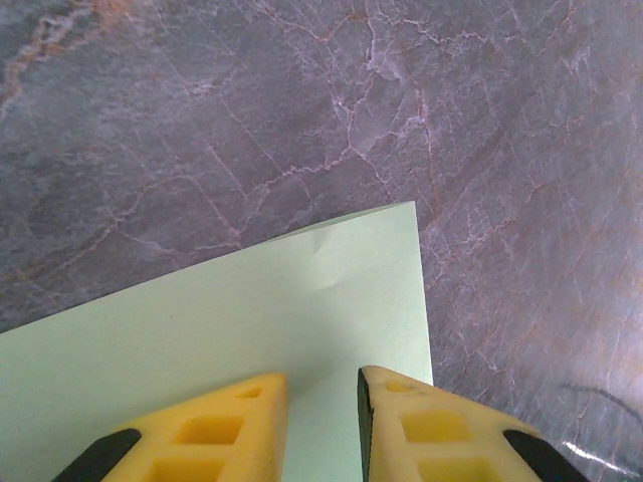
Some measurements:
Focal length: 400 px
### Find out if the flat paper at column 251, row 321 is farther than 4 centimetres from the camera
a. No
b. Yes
b

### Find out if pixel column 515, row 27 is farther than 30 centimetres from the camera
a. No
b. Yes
a

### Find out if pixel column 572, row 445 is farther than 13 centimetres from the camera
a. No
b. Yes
b

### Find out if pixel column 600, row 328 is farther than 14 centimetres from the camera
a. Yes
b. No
a

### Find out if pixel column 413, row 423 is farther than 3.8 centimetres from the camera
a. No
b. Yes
b

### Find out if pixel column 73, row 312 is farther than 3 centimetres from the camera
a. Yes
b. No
a

